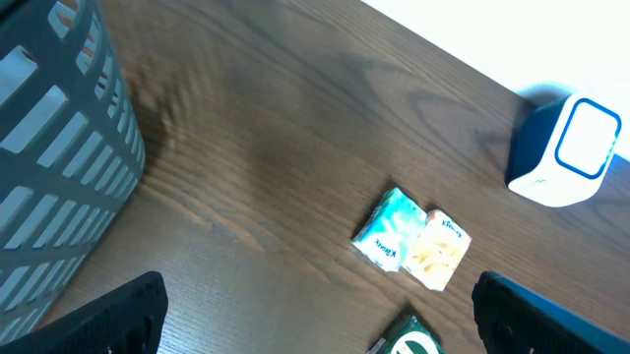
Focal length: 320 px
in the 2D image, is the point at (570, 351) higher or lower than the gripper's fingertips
lower
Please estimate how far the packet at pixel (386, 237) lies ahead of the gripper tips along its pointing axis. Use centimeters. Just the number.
19.8
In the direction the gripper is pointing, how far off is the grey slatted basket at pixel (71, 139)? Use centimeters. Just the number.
10.4
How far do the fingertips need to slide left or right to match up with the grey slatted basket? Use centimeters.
left: 14.2
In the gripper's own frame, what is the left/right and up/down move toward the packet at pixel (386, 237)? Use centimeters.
right: 7.1, then down: 12.7
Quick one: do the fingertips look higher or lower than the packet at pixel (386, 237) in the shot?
lower
